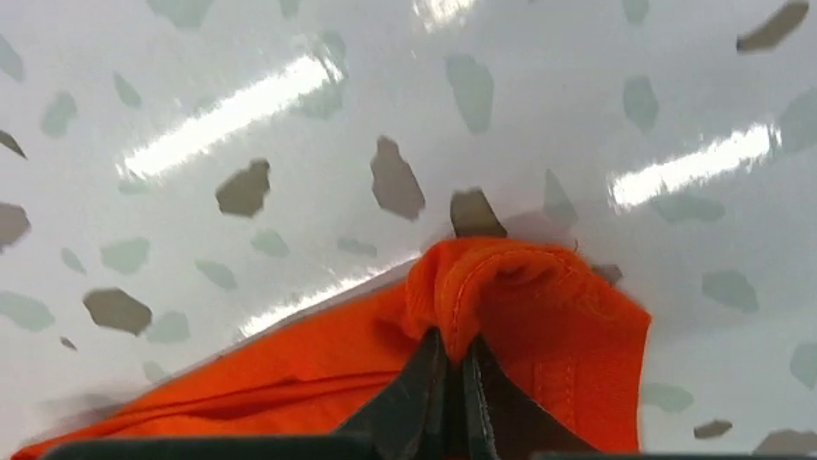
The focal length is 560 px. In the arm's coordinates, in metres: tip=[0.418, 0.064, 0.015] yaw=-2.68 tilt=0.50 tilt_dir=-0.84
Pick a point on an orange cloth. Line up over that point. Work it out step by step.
Orange cloth: at (564, 334)
Going straight down, the gripper lands at: (458, 337)
Gap right in the picture ≈ 0.028 m
Gap up in the picture ≈ 0.005 m
Picture right, in the arm's axes = (cos(yaw), sin(yaw)) = (cos(-2.68), sin(-2.68)) = (-0.895, -0.445)
Picture up, in the arm's axes = (-sin(yaw), cos(yaw)) = (0.445, -0.895)
Move = gap right × picture right + gap up × picture up = 0.028 × (-0.895, -0.445) + 0.005 × (0.445, -0.895) = (-0.023, -0.017) m
Target = tip + move = (0.418, 0.064) + (-0.023, -0.017) = (0.395, 0.047) m
Distance to move = √((-0.023)² + (-0.017)²) = 0.029 m
Already lined up (within 0.02 m)? 0.029 ≥ 0.02, so no
